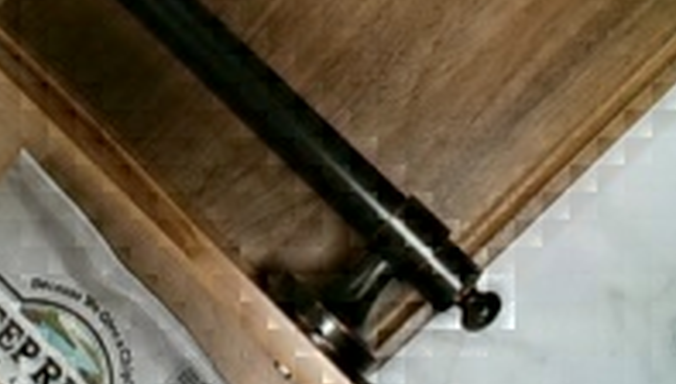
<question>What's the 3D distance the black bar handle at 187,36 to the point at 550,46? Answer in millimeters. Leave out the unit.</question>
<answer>162</answer>
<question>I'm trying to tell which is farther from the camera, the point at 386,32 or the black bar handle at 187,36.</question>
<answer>point at 386,32</answer>
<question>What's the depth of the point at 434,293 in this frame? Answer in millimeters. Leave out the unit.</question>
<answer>372</answer>
